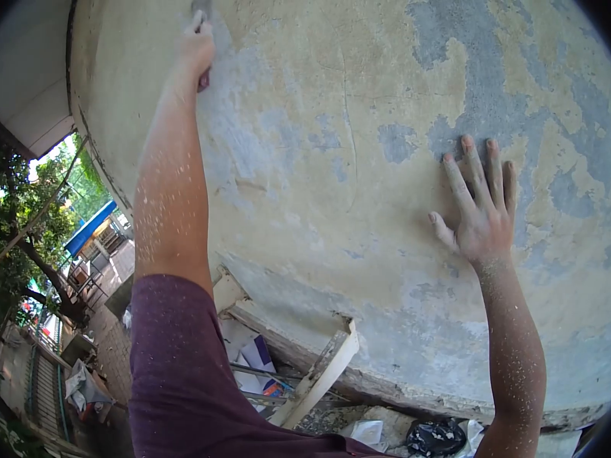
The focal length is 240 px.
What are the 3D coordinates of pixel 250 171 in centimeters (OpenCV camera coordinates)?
(-10.8, -11.4, 44.6)

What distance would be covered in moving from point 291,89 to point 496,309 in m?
0.389

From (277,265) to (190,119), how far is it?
0.496m

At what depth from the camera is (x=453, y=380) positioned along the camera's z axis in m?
0.571

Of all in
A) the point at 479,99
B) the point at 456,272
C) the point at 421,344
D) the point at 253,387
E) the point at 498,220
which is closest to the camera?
the point at 479,99

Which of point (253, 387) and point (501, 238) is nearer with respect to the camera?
point (501, 238)

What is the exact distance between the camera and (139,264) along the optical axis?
0.174 metres

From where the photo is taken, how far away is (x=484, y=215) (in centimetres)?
20.5

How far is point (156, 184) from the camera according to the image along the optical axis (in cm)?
18.4

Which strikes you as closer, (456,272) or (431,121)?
(431,121)

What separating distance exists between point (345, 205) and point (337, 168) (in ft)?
0.211

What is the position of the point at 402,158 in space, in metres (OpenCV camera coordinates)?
(0.120, -0.087, 0.264)

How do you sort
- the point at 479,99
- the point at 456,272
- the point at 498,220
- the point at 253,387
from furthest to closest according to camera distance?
1. the point at 253,387
2. the point at 456,272
3. the point at 498,220
4. the point at 479,99

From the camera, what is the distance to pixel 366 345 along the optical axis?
73.4 centimetres

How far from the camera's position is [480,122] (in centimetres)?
17.8

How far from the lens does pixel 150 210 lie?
180mm

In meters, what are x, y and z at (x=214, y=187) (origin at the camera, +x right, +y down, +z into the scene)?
(-0.233, -0.108, 0.566)

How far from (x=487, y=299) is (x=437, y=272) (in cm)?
12.0

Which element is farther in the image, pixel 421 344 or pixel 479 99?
pixel 421 344

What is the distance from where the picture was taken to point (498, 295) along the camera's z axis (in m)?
0.202

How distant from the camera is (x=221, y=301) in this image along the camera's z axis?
97.9cm

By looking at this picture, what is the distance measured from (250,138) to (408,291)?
0.414m

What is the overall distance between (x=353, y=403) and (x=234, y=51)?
92.94 inches
